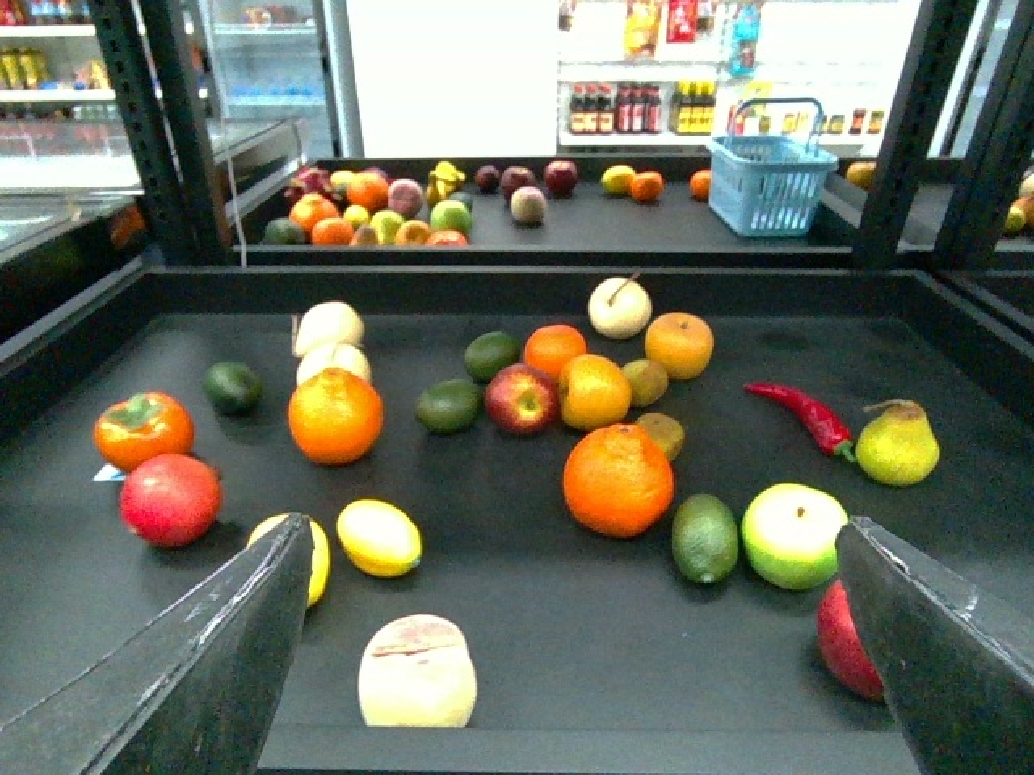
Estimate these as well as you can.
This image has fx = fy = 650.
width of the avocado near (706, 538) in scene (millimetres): 56
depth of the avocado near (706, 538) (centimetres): 53.8
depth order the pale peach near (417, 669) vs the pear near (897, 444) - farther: pear
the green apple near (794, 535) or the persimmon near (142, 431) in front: green apple
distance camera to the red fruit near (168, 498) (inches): 22.0
